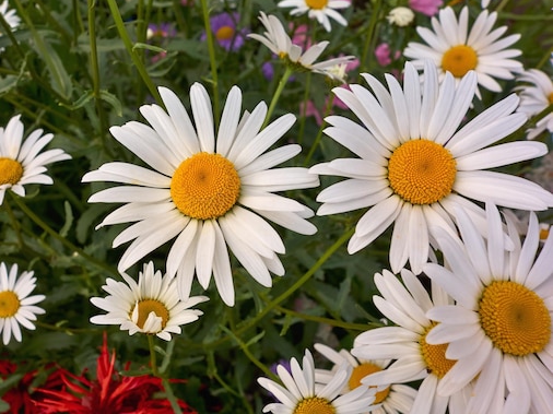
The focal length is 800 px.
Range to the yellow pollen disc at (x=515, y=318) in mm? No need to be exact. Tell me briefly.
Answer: Close to 219 millimeters.
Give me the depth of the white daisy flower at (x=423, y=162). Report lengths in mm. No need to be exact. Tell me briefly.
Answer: It's about 229 millimeters away.
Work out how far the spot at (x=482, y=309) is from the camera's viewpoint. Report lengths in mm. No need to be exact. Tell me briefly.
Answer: Its depth is about 219 millimeters.
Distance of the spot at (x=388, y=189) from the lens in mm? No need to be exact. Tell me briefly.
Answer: It's 228 millimeters away.
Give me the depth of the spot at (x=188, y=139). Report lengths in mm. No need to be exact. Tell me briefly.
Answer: I'd say 237 millimeters.
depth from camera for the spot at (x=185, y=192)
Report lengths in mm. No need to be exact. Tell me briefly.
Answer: 231 millimeters or so.
